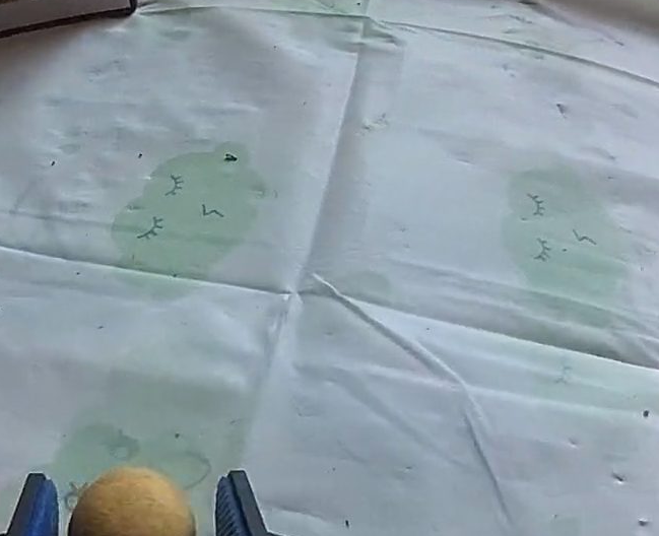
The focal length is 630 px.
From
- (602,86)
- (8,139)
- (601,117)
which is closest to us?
(8,139)

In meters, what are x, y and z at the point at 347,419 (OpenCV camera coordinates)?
(0.005, 0.035, 0.145)

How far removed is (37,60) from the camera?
0.896ft

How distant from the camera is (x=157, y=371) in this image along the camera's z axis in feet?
0.494

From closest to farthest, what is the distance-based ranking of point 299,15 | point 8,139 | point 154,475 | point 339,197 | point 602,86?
1. point 154,475
2. point 339,197
3. point 8,139
4. point 602,86
5. point 299,15

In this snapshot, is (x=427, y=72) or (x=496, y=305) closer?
(x=496, y=305)

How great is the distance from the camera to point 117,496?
0.338 ft

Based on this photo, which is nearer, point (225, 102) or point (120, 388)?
point (120, 388)

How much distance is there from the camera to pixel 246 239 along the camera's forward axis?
18.6 centimetres

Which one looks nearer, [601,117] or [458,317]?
[458,317]

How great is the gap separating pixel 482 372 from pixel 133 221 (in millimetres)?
114

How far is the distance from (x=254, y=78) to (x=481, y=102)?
0.096 m

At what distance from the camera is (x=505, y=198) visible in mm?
208

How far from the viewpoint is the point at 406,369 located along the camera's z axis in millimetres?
156

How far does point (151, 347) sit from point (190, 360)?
1.1 centimetres

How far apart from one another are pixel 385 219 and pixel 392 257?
0.016m

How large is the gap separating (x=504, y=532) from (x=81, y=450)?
10.0cm

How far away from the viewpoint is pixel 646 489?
5.33 inches

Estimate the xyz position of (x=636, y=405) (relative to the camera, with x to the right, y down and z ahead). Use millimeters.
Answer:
(86, 33, 153)

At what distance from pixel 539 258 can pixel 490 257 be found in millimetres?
17

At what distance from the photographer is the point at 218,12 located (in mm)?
305

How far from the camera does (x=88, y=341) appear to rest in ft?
0.510

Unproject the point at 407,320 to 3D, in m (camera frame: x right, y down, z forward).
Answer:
(0.021, 0.013, 0.167)
